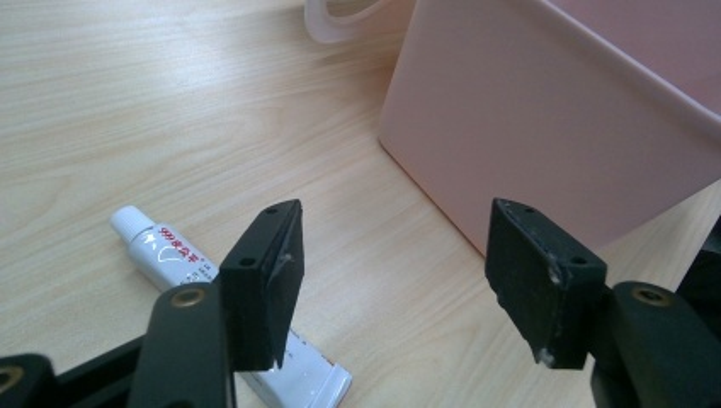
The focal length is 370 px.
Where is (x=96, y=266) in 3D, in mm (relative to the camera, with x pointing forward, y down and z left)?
(166, 28, 120)

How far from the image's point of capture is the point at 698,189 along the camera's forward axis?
128mm

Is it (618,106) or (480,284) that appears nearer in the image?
(618,106)

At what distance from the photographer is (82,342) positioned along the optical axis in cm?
14.9

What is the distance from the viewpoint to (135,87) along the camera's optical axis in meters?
0.230

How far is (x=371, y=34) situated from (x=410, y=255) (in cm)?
21.3

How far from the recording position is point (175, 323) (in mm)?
62

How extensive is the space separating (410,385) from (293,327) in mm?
60

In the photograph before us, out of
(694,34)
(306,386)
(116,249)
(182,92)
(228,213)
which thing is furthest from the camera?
(694,34)

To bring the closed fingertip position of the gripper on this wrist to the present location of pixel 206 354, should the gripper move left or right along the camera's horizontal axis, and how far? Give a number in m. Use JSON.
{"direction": "left", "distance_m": 0.033}

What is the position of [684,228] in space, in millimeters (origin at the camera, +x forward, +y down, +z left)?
(285, 19, -252)

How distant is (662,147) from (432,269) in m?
0.118

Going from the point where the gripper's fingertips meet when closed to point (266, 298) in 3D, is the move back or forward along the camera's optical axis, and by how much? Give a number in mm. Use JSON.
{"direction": "back", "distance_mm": 42}

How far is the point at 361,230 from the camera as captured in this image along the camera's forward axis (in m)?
0.211

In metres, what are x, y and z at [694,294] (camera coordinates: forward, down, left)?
(0.300, 0.074, -0.273)

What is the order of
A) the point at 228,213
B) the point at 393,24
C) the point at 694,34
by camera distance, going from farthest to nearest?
the point at 393,24
the point at 694,34
the point at 228,213

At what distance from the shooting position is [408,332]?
183 millimetres

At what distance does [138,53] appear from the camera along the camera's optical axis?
0.808 ft

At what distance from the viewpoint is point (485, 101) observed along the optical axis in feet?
0.564

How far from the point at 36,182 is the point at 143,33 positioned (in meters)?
0.134

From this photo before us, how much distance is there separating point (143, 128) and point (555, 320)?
9.00 inches

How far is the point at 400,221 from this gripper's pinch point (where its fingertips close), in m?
0.108

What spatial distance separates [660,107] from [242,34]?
10.60 inches

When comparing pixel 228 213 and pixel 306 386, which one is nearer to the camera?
pixel 306 386

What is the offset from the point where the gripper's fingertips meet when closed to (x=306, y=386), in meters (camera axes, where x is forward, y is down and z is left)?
(0.036, 0.067, 0.032)

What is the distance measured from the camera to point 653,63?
0.924ft

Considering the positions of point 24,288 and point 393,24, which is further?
point 393,24
